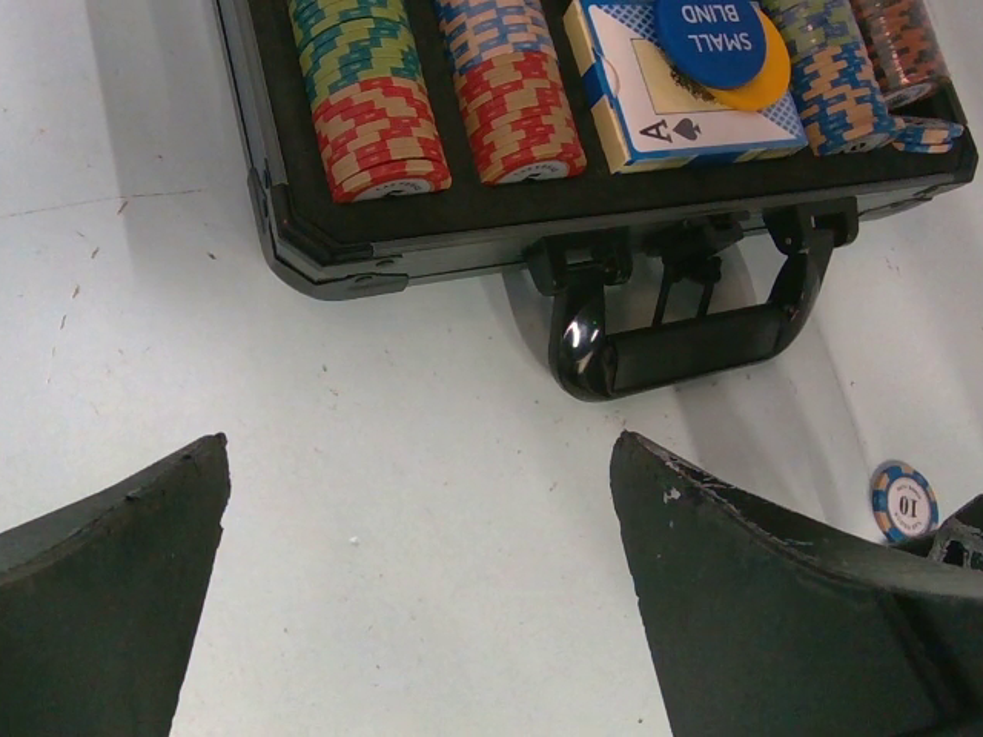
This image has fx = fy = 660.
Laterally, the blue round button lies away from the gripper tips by 109 millimeters right.
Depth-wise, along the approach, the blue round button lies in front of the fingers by 173 millimeters.
